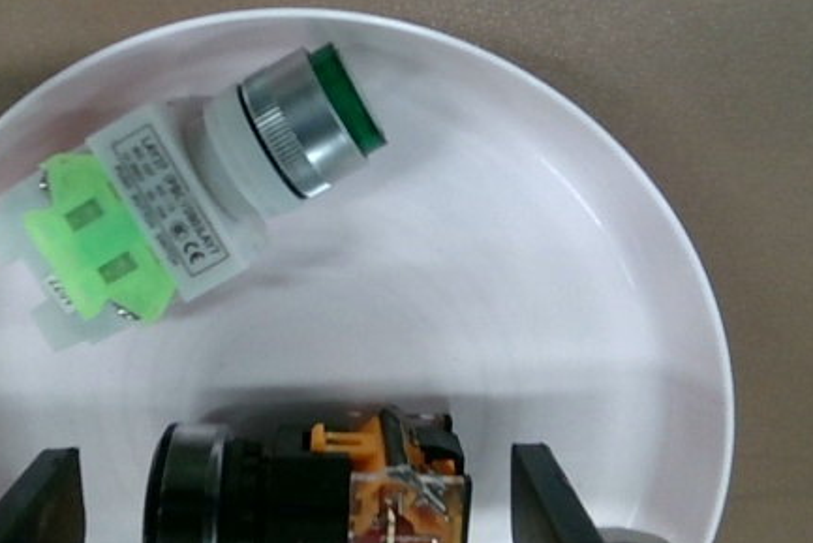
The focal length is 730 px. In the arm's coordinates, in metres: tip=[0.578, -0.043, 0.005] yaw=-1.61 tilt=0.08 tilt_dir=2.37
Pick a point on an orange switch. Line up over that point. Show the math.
Orange switch: pixel (310, 523)
Going straight down, the gripper lands at: (296, 459)
Error right in the image ≈ 0.005 m
Error up in the image ≈ -0.006 m
Image right, in the arm's axes = (cos(yaw), sin(yaw)) = (cos(-1.61), sin(-1.61)) = (-0.039, -0.999)
Image up, in the arm's axes = (-sin(yaw), cos(yaw)) = (0.999, -0.039)
Move = error right · image right + error up · image up = 0.005 · (-0.039, -0.999) + (-0.006) · (0.999, -0.039) = (-0.006, -0.005) m
Target = tip + move = (0.578, -0.043) + (-0.006, -0.005) = (0.572, -0.048) m
Distance to move = √((-0.006)² + (-0.005)²) = 0.008 m
Already lined up (within 0.02 m)? 0.008 < 0.02, so yes
